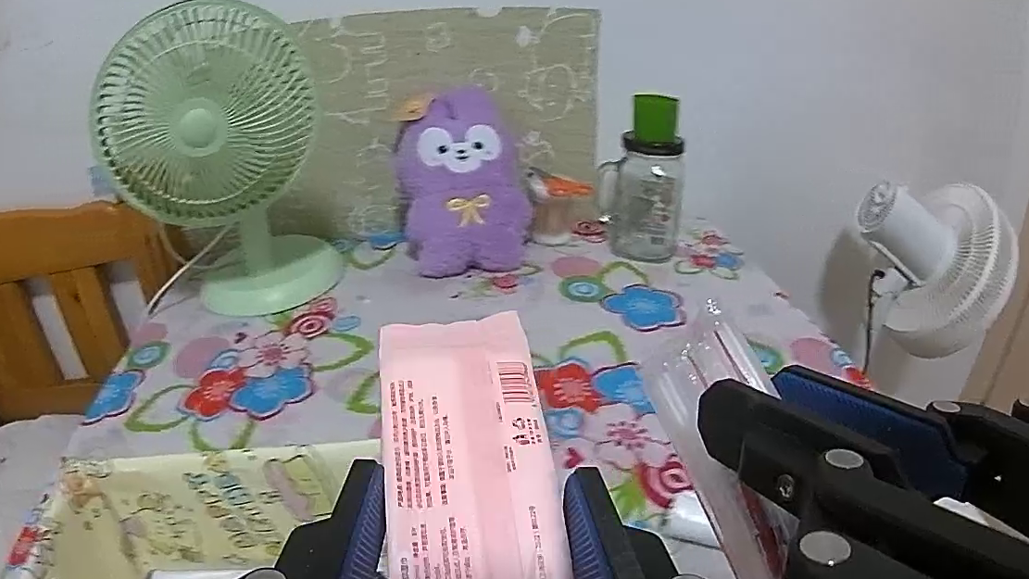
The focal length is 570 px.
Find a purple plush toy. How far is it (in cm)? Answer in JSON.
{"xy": [457, 153], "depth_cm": 60.6}
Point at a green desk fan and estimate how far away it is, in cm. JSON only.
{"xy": [205, 94], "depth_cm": 41.8}
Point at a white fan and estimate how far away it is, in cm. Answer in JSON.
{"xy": [951, 245], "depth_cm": 61.9}
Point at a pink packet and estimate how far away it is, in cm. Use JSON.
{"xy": [477, 542], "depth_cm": 11.5}
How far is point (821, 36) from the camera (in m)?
0.65
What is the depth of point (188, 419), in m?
0.43
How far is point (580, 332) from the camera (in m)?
0.52
